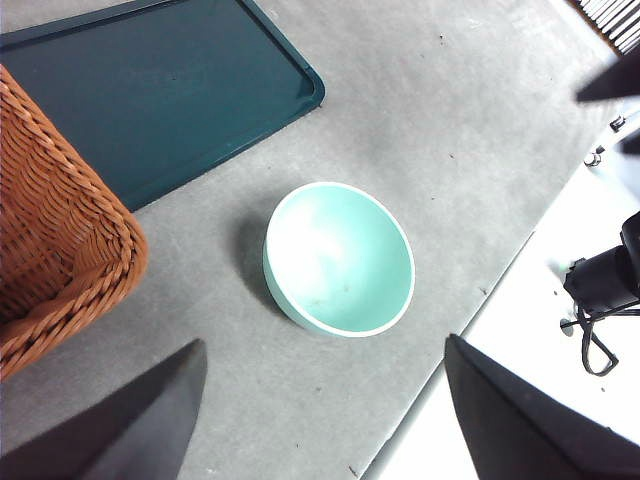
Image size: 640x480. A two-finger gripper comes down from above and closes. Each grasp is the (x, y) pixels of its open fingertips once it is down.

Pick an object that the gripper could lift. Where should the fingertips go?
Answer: [[260, 200], [293, 236]]

